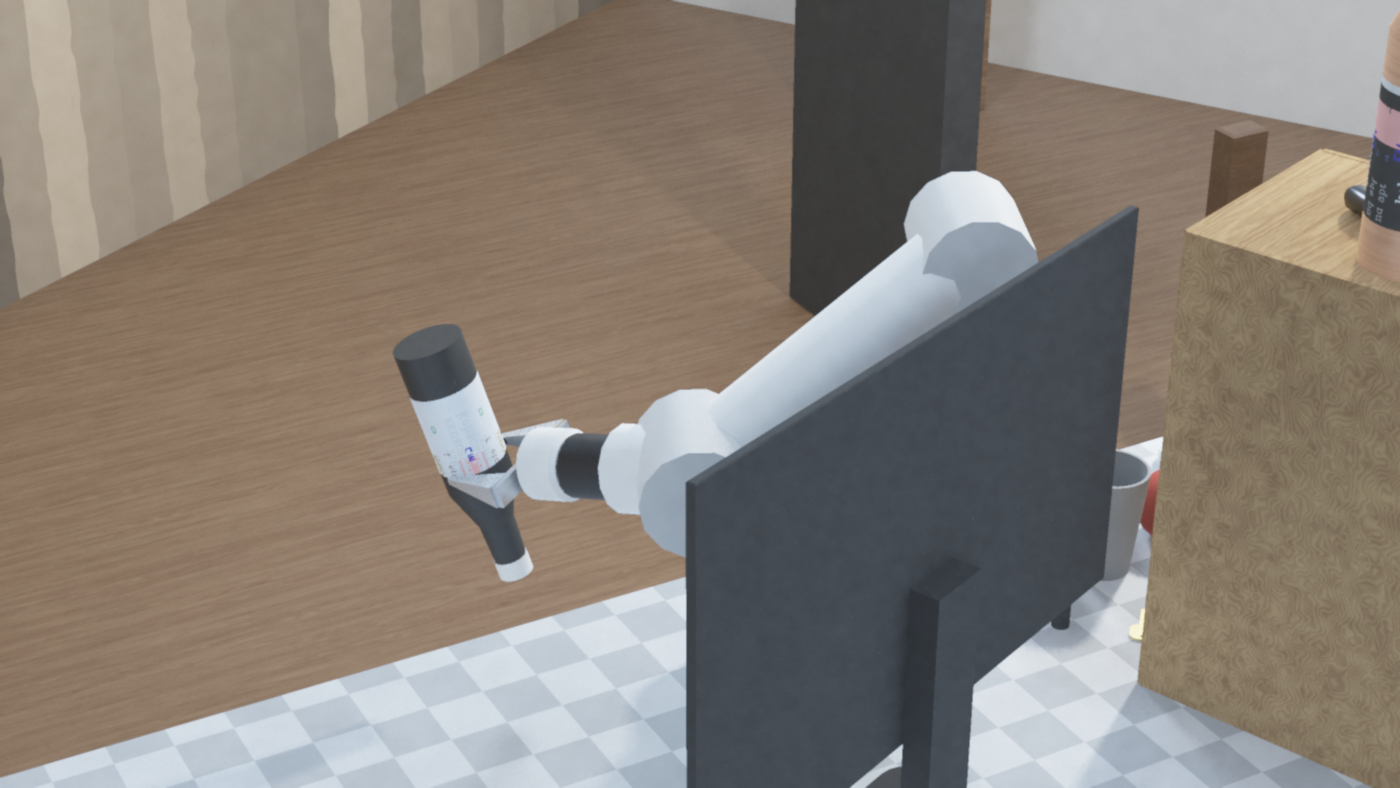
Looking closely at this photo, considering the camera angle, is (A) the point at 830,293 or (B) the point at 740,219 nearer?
(A) the point at 830,293

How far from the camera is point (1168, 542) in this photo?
6.518 feet

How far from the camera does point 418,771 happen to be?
1.956 m

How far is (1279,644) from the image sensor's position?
1.948 meters

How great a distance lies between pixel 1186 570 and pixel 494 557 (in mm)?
589

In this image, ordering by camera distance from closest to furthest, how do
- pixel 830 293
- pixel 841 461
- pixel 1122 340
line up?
pixel 841 461
pixel 1122 340
pixel 830 293

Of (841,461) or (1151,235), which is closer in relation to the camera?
(841,461)

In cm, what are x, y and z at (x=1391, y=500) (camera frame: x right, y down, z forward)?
(53.5, 8.2, 182.6)

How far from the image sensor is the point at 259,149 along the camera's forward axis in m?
4.985

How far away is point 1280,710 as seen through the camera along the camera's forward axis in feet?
6.469

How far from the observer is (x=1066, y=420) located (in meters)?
1.810

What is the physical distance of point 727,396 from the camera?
185.8 centimetres

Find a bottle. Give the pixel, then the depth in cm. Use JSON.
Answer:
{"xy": [461, 433], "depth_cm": 195.8}

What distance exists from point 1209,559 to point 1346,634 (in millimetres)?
129

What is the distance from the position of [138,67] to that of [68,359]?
673 millimetres

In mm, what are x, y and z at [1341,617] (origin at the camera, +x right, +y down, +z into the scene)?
(516, 180, 1897)

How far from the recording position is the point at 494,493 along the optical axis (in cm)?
192.6

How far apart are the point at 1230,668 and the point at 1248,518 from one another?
0.147m
